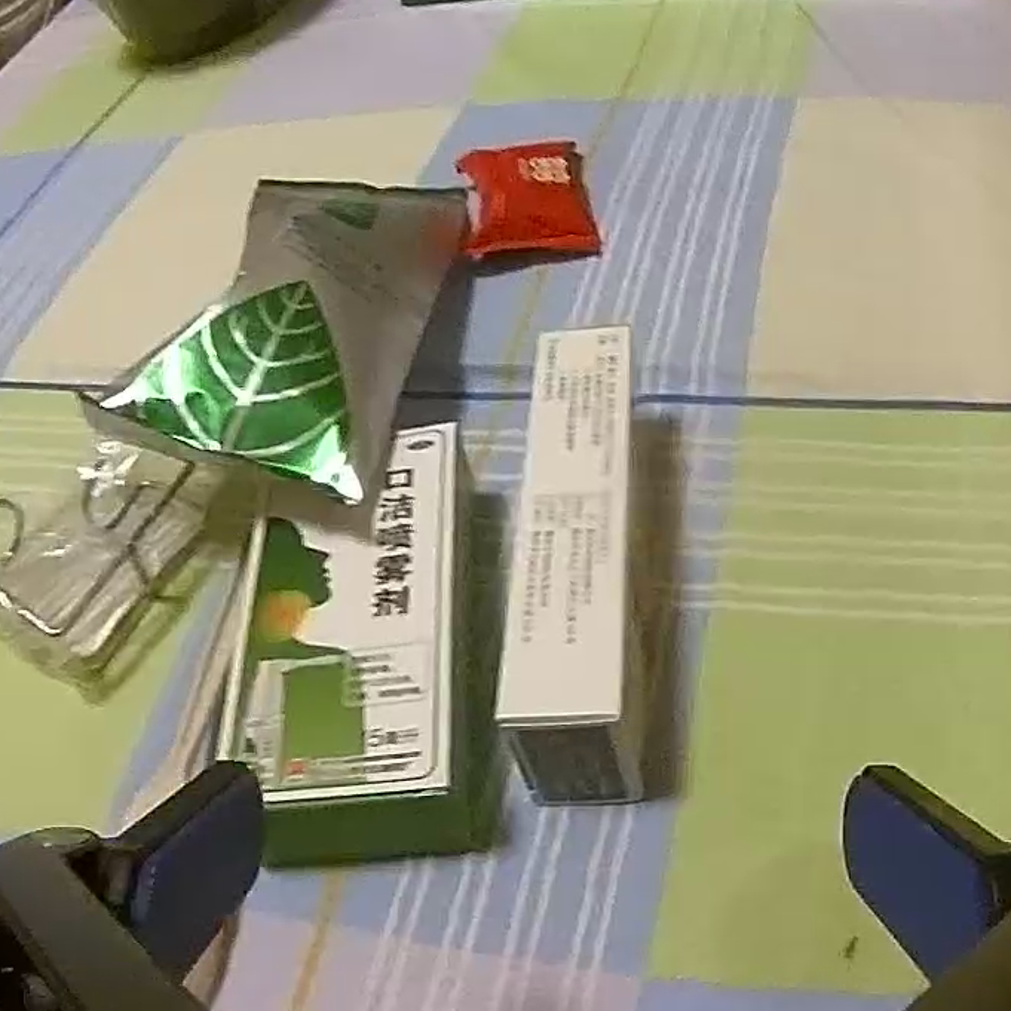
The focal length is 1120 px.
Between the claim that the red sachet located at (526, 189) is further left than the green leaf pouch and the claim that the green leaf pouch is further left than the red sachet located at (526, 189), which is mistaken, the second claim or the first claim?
the first claim
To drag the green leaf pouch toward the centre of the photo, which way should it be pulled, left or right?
right
